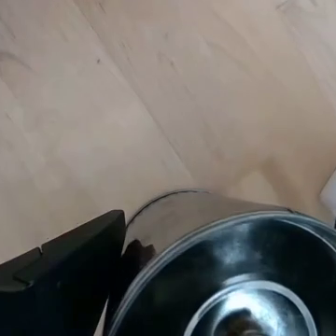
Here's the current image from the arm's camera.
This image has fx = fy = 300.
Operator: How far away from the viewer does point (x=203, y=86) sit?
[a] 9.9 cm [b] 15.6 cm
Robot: b
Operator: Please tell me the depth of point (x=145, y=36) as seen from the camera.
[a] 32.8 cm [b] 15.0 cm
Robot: b
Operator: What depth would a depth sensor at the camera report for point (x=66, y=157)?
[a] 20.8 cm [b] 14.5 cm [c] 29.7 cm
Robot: b
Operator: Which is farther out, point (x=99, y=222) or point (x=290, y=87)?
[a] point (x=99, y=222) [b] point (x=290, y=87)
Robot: b
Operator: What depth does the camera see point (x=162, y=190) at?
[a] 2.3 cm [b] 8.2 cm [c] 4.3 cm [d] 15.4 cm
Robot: d
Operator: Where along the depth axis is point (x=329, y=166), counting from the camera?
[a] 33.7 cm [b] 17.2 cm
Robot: b
